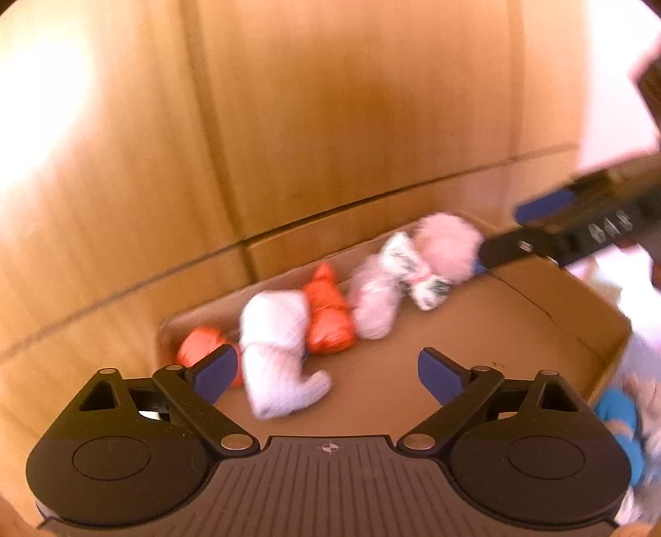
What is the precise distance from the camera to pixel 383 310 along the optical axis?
0.693 ft

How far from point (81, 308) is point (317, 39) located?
0.237 m

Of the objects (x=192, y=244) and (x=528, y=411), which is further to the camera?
(x=192, y=244)

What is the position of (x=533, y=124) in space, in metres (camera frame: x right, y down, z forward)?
(0.224, -0.164, 0.253)

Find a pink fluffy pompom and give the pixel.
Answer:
(448, 246)

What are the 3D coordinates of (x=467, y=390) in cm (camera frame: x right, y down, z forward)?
(3.9, 3.4, 7.6)

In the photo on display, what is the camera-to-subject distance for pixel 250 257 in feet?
0.691

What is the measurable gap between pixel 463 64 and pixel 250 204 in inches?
8.17

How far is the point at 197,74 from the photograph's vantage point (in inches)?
5.12

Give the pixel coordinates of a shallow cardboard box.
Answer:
(496, 314)

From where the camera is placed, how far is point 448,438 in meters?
0.057

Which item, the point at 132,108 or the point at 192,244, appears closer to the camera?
the point at 132,108

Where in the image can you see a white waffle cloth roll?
(277, 351)

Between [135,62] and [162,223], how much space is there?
0.333 feet

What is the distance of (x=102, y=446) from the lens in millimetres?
44

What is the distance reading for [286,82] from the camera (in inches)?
6.03

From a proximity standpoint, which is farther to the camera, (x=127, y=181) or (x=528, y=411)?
(x=127, y=181)

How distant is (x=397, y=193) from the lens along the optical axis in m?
0.237

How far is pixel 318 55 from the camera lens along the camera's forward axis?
149 mm

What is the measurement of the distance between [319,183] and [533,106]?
0.845 ft
